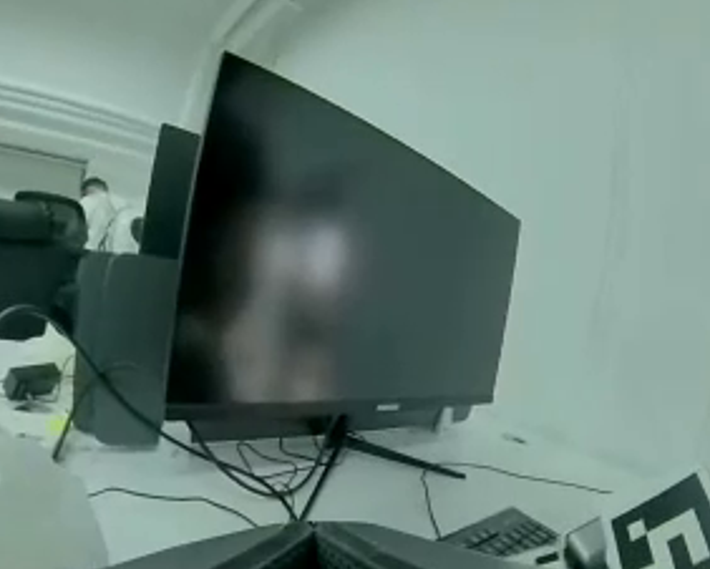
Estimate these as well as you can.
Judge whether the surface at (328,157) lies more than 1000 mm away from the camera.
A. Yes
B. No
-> B.
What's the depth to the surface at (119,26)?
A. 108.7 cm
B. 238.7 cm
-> B.
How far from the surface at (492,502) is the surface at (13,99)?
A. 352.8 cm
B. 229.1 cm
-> A.
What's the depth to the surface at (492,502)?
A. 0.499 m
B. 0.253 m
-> A.
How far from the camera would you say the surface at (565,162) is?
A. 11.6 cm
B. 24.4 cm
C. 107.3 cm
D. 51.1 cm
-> C.
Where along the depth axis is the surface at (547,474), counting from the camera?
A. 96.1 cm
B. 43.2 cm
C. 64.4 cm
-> C.
